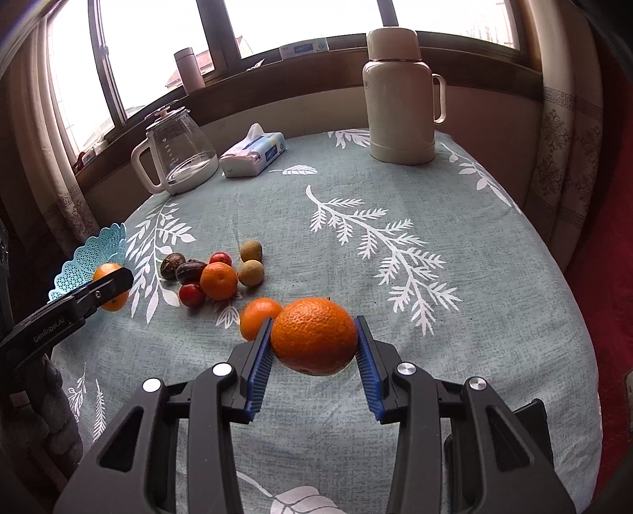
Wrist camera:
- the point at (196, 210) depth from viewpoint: 396 mm
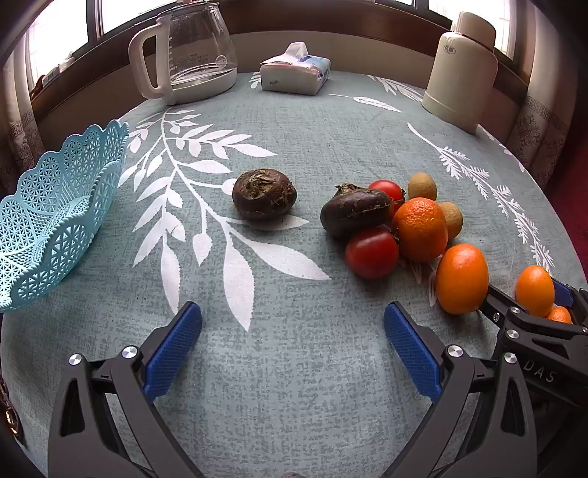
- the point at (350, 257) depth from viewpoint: 116 mm
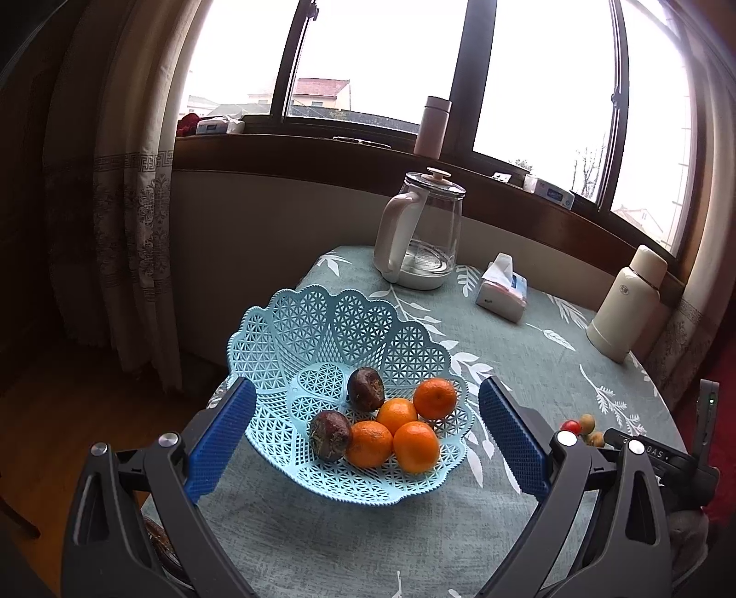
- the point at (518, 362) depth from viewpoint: 366 mm
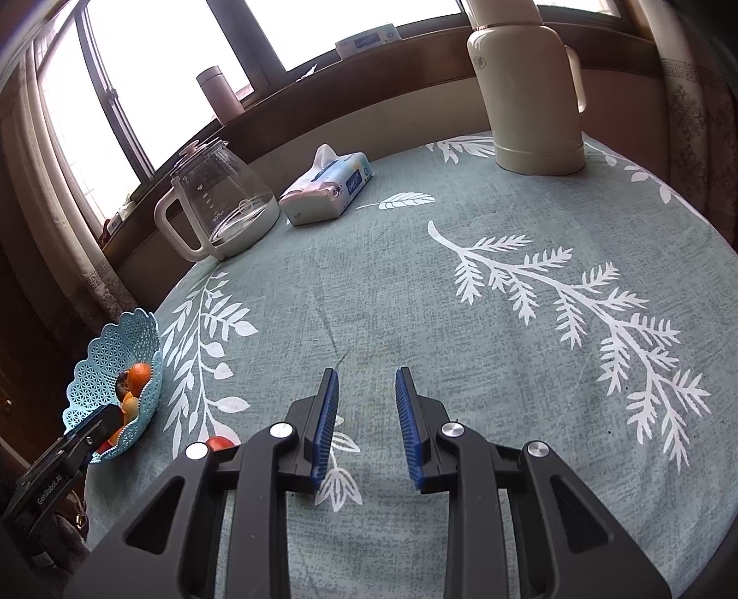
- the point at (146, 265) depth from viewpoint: 763 mm
